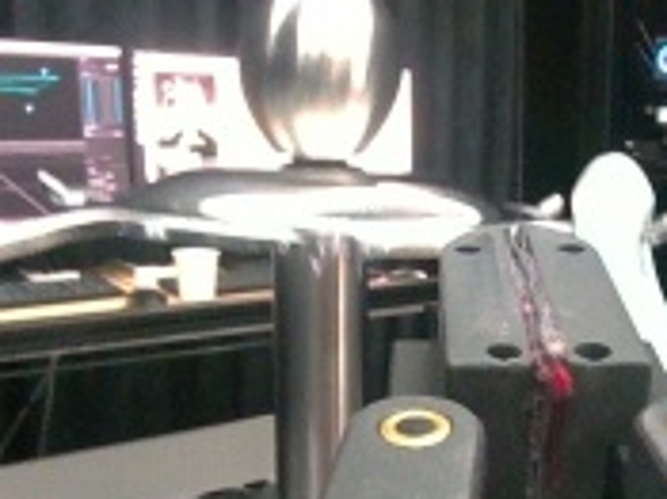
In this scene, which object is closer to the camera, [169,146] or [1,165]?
[1,165]

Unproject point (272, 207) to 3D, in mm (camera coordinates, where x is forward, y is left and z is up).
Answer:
(148, 10, 7)

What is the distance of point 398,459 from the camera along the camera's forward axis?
0.226 feet

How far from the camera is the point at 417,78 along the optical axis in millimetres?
2371

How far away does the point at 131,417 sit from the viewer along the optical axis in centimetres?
200.2

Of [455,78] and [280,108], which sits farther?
[455,78]

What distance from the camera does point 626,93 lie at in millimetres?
1470

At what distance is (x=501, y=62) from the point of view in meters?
2.50

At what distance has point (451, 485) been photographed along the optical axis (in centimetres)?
6.5

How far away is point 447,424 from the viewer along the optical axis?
0.07 m

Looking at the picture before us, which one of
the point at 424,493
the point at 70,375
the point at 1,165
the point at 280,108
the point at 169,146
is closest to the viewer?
the point at 424,493

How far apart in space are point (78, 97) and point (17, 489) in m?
0.75

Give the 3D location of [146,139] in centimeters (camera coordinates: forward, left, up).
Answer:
(164.4, 34.9, 21.0)

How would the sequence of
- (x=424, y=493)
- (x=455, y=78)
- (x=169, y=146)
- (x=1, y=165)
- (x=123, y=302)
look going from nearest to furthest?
1. (x=424, y=493)
2. (x=123, y=302)
3. (x=1, y=165)
4. (x=169, y=146)
5. (x=455, y=78)

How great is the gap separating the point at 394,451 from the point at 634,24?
5.097 ft

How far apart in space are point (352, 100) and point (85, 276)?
5.009ft

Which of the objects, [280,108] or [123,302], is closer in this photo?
[280,108]

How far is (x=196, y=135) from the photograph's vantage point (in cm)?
168.6

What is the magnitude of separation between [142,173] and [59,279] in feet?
0.84

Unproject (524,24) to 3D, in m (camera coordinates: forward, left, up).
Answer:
(1.469, -0.346, 0.405)

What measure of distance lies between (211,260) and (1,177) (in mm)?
431

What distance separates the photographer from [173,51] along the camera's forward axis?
1652mm

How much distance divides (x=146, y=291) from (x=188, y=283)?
13.3cm
